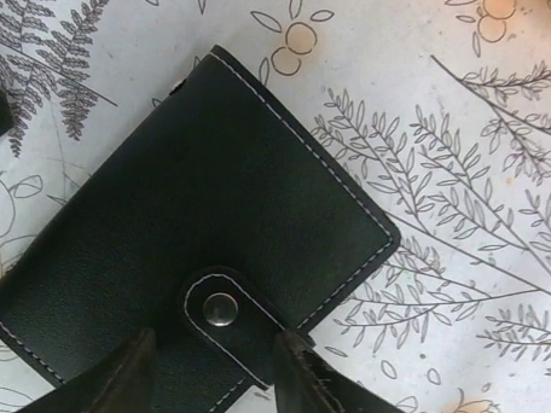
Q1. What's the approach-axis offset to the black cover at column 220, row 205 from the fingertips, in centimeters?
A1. 3.0

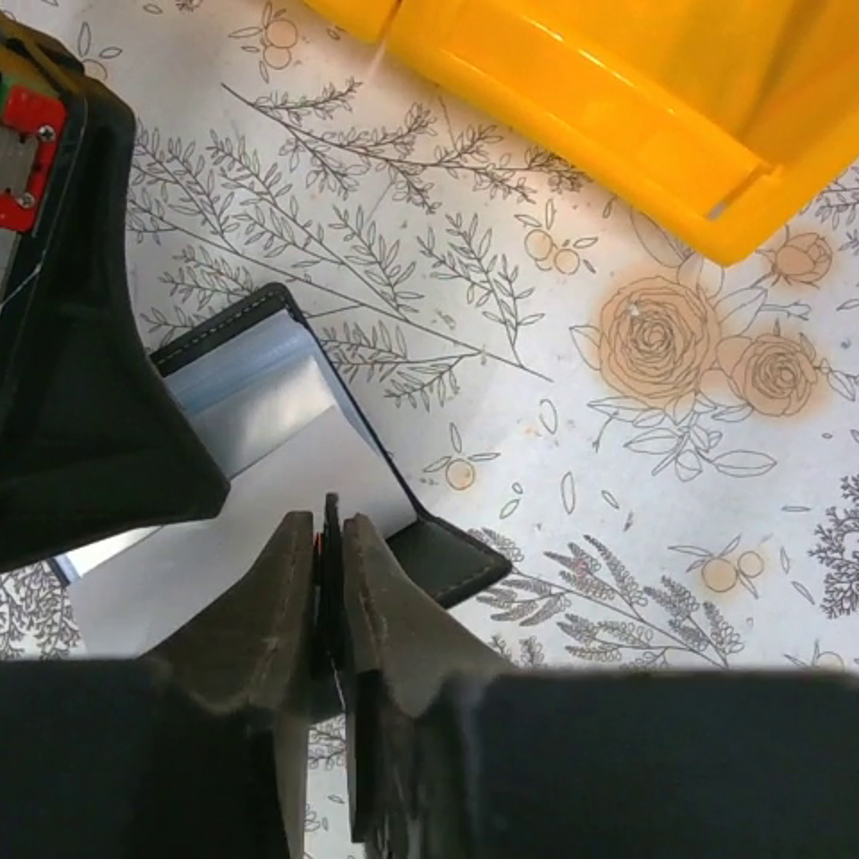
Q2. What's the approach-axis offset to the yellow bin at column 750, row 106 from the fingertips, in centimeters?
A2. 16.3

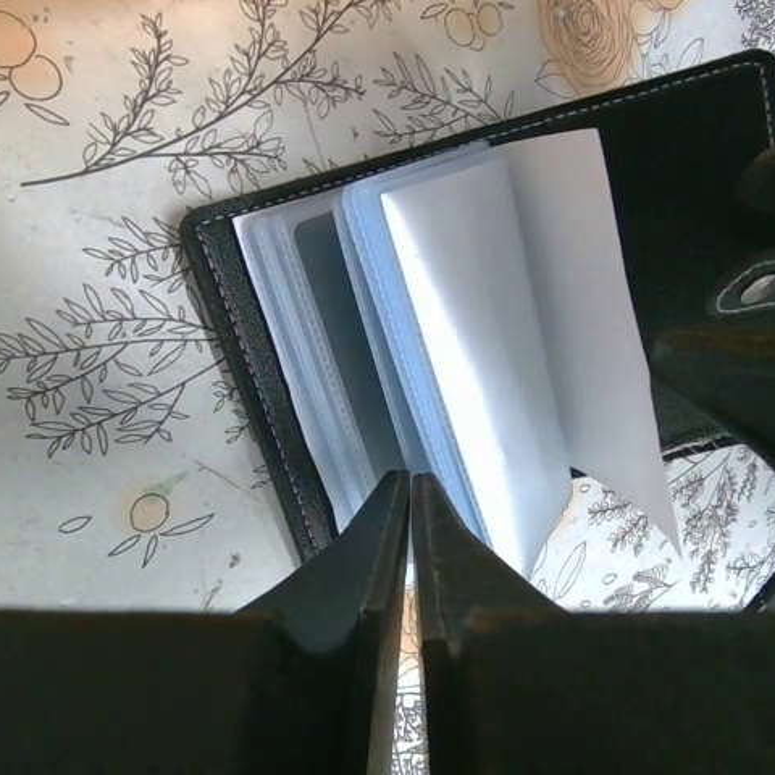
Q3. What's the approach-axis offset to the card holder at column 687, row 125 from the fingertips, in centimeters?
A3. 7.9

